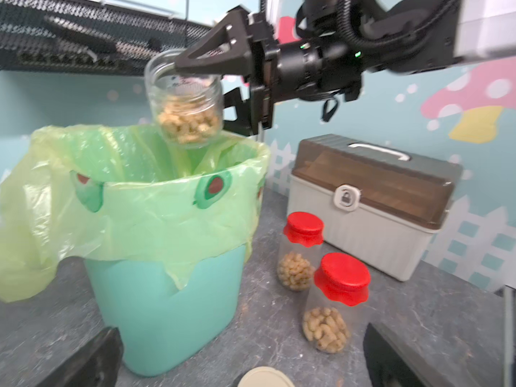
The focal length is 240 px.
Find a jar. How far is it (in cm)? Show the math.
Position in the image: (338, 293)
Endpoints: (322, 350), (349, 255)
Apparent size = sqrt((349 - 322)^2 + (350 - 255)^2) = 99 px
True size: about 13.8 cm
Distance = focal length * true size / apparent size = 240 * 13.8 / 99 = 33.5 cm
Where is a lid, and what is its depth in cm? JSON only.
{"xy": [405, 183], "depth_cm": 46.2}
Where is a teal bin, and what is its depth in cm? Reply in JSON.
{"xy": [168, 320], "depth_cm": 26.6}
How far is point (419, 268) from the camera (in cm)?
54.7
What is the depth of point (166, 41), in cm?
43.5
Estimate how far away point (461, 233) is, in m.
0.555
